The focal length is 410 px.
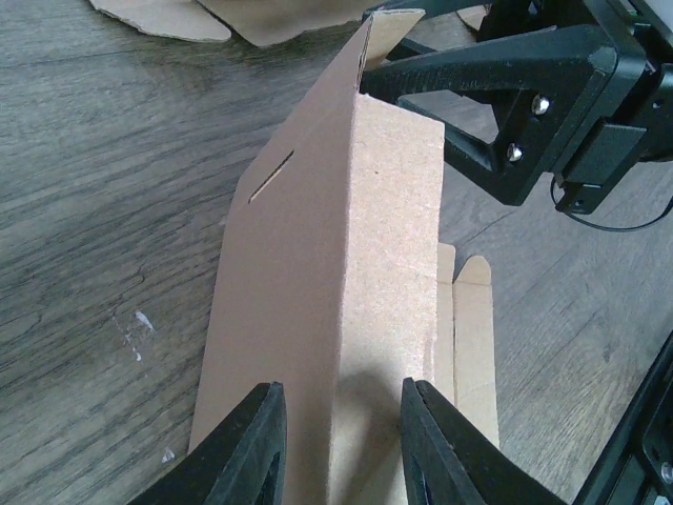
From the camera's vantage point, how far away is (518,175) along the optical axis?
15.8cm

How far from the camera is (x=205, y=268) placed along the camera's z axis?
21.9 centimetres

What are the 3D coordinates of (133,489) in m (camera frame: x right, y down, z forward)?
(-0.091, 0.103, 0.179)

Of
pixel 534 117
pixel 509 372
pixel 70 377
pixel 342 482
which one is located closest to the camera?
pixel 342 482

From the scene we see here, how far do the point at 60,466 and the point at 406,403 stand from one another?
0.542 feet

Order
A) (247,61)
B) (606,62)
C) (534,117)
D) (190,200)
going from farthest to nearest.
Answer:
1. (247,61)
2. (190,200)
3. (534,117)
4. (606,62)

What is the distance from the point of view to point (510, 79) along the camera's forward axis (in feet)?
0.437

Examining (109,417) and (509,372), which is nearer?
(109,417)

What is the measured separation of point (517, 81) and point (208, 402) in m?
0.168

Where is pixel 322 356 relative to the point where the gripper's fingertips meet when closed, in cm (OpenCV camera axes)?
(-0.5, -1.2, 0.0)

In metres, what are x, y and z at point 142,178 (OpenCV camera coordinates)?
(-0.105, -0.041, 0.216)

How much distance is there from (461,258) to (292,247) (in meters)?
0.207

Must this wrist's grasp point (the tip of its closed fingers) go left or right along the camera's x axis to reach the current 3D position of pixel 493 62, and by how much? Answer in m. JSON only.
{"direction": "right", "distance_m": 0.049}

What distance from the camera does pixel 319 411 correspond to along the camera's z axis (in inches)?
3.58

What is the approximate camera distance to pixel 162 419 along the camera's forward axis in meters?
0.191

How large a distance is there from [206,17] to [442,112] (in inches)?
7.51

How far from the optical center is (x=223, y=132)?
0.245m

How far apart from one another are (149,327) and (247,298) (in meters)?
0.074

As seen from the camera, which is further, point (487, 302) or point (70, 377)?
point (487, 302)

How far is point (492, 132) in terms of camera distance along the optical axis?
364mm

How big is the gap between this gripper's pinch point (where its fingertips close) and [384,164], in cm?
6.2

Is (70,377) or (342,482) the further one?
(70,377)

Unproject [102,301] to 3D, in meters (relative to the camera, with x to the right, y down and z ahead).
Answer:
(-0.112, 0.021, 0.193)

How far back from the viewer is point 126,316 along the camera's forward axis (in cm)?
19.6

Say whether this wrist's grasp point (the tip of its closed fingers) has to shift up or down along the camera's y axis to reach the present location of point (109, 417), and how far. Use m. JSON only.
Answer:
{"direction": "down", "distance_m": 0.037}

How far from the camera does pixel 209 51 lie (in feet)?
0.836

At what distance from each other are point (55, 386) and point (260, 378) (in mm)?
113
